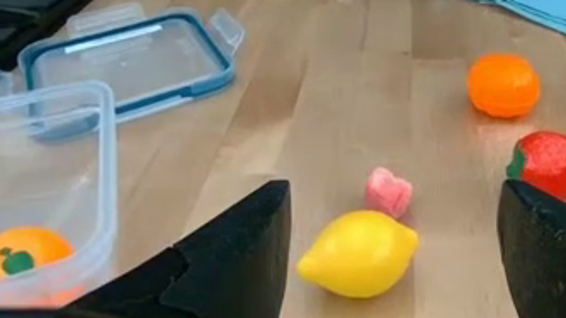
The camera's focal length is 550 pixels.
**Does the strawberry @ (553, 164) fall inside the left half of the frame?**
No

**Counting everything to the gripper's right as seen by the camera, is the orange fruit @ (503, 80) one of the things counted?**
Yes

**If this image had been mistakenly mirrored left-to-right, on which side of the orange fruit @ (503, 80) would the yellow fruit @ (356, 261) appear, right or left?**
Right

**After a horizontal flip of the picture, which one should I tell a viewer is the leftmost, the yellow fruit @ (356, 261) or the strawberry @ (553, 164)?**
The strawberry

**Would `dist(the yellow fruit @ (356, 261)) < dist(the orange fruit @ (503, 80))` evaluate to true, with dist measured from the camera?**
Yes

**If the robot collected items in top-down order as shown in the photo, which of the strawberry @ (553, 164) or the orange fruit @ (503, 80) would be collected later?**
The strawberry

